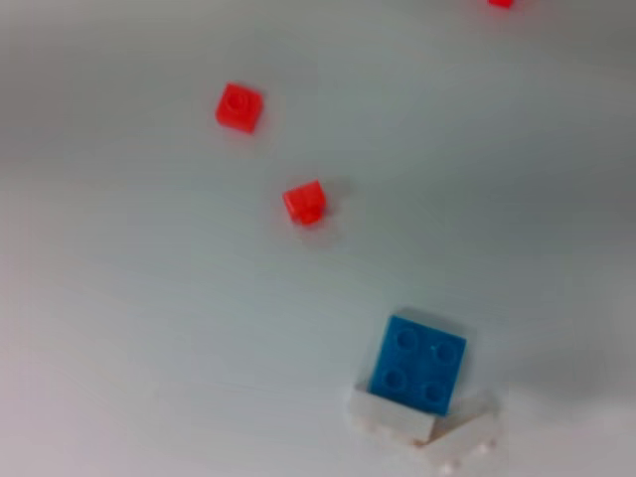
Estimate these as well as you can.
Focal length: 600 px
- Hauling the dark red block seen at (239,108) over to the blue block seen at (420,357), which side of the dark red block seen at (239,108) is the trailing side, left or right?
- Left.
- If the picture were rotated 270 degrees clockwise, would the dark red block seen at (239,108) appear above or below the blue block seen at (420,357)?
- Below.
